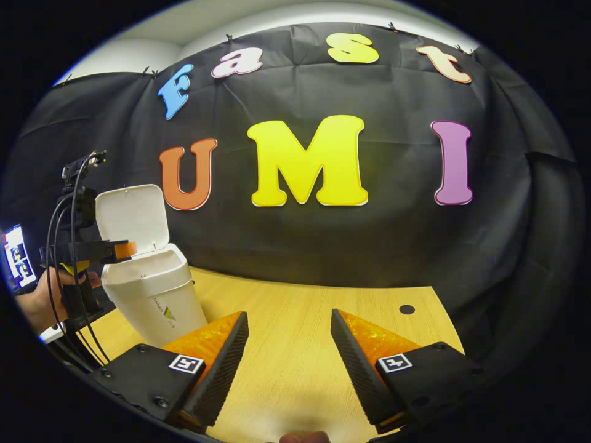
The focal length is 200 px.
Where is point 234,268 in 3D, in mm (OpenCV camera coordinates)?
(-252, 219, 763)

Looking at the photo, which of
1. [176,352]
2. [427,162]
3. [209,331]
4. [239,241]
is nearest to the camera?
[176,352]

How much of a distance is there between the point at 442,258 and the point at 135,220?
3.221 feet

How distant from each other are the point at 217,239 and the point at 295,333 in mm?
487

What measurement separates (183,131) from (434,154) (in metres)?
0.94

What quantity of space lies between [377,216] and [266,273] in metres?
0.47

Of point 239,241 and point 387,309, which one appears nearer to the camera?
point 387,309

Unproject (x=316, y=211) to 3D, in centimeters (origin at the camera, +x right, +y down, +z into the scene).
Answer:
(6.6, -3.4, 60.5)

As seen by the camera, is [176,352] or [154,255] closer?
[176,352]

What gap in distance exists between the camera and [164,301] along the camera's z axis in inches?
11.91

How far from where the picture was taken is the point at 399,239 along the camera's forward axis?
571 millimetres

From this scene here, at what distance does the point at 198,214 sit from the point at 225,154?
0.939 ft

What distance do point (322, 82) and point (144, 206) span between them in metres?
0.69

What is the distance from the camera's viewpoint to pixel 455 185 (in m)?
0.46

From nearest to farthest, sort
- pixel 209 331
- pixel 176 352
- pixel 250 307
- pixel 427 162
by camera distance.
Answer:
pixel 176 352 < pixel 209 331 < pixel 427 162 < pixel 250 307

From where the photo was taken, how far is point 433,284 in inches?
23.75

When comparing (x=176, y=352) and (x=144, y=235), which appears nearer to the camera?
(x=176, y=352)

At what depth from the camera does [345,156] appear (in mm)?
538

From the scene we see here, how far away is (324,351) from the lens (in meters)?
0.40

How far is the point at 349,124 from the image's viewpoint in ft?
1.67

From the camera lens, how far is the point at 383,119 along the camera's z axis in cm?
48.0

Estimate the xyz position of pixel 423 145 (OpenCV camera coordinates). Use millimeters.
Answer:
(387, -264, 465)

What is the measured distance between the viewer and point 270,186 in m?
0.62
